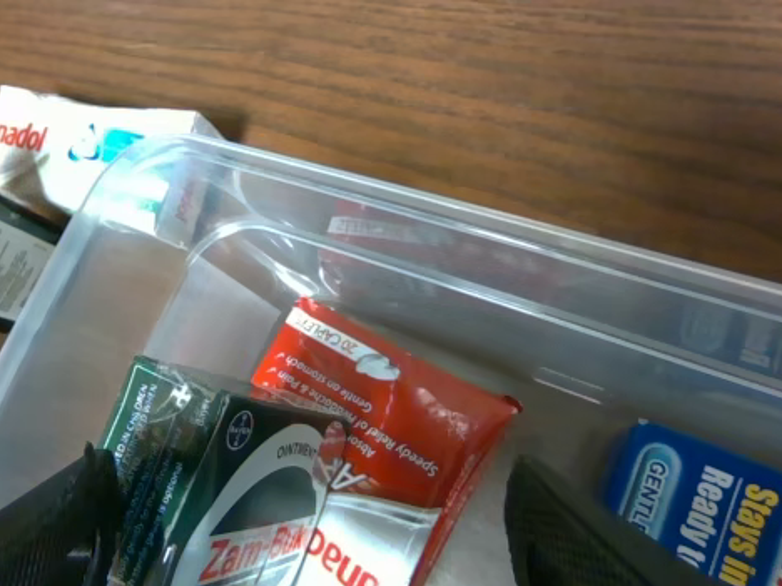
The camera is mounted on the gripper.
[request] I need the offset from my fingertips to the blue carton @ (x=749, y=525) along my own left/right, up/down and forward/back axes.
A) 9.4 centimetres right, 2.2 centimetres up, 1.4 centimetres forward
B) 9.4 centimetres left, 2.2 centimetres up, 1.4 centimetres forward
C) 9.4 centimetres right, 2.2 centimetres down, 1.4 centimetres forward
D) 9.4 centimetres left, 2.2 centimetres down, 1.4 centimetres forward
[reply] C)
